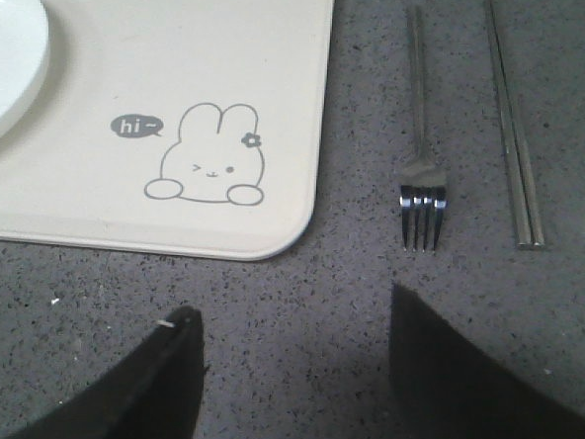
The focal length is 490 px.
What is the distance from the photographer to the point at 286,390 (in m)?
0.23

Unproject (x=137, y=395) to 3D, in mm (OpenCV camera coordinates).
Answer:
(-24, 27, 77)

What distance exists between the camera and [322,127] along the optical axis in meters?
0.29

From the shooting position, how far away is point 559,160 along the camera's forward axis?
0.28 meters

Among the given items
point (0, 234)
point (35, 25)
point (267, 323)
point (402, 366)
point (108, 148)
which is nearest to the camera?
point (402, 366)

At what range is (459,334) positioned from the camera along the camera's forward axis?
95mm

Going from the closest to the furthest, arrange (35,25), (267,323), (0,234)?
(267,323) → (0,234) → (35,25)

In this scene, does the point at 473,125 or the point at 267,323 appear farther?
the point at 473,125

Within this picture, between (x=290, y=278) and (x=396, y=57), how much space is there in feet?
0.54

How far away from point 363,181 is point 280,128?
0.06 meters

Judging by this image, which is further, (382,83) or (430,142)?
(382,83)

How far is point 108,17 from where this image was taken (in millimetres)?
340

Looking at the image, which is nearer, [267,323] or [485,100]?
[267,323]

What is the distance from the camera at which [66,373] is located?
0.23 metres

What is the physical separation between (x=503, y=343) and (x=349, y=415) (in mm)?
80

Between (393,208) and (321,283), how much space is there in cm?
5.9

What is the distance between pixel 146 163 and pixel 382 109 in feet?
0.48

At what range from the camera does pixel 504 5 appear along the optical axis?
0.34m

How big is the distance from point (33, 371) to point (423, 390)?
0.686 feet

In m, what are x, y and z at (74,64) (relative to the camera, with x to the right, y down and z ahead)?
(-0.144, -0.102, 0.321)

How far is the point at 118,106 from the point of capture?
30.3 cm

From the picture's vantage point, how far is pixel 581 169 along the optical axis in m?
0.27

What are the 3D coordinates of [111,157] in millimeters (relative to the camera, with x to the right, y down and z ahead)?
(-107, -36, 286)
